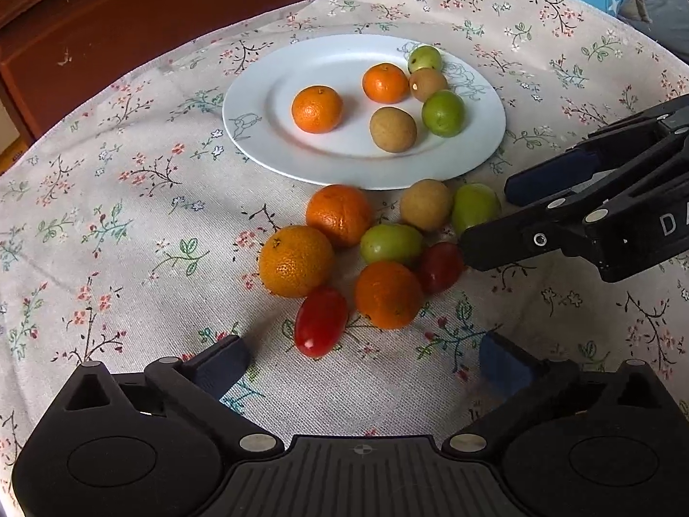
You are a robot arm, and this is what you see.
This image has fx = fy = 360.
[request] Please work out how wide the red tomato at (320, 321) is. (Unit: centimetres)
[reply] 2.1cm
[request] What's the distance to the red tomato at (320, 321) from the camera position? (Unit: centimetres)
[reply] 14.3cm
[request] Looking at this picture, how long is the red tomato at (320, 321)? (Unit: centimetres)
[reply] 3.0cm
